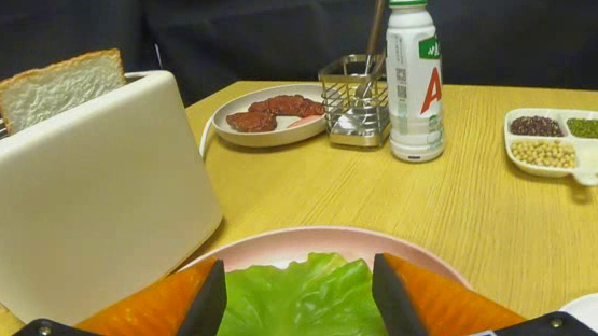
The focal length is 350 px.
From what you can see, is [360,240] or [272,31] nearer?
[360,240]

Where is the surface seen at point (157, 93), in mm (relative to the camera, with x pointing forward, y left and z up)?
(229, 100, 58)

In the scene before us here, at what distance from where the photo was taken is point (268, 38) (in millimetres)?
787

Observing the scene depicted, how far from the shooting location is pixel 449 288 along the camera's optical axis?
115 mm

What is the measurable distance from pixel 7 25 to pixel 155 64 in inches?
20.67

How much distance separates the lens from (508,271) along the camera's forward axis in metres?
0.212

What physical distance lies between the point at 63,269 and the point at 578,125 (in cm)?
52.7

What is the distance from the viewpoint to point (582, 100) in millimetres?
408

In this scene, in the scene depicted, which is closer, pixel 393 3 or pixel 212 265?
pixel 212 265

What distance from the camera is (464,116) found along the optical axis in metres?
0.446

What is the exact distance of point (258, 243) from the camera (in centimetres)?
25.3

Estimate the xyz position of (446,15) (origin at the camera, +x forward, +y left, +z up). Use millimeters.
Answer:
(567, -283, 322)

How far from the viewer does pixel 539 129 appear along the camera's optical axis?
0.345m

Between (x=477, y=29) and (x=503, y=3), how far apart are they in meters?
0.080

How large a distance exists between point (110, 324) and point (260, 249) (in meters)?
0.166

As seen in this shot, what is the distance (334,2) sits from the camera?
0.664 meters

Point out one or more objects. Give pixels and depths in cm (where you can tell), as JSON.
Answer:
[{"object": "pink plate", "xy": [301, 241], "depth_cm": 25.5}, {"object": "wooden table", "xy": [526, 228], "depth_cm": 24.4}, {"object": "wire cutlery holder", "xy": [356, 99]}, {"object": "cream toaster", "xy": [73, 196], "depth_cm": 18.4}, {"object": "white bottle", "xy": [414, 78], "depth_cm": 32.0}]

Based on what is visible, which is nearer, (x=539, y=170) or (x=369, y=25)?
(x=539, y=170)
